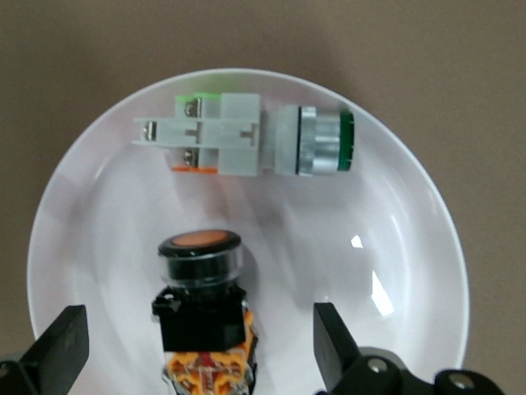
Which way, and how far, should the hand shift sideways to be centered on the orange switch located at [201, 308]? Report lengths in centimeters. Answer: Roughly 0.1 centimetres right for the orange switch located at [201, 308].
how far left or right do the fingers have to go to be in line with the white-and-green component located at [243, 135]
Report lengths in centimeters. Answer: Should be 1.7 centimetres right.
Left/right offset of the white plate located at [382, 258] with respect to the end effector? Report lengths in centimeters. Answer: 7.7 centimetres right.
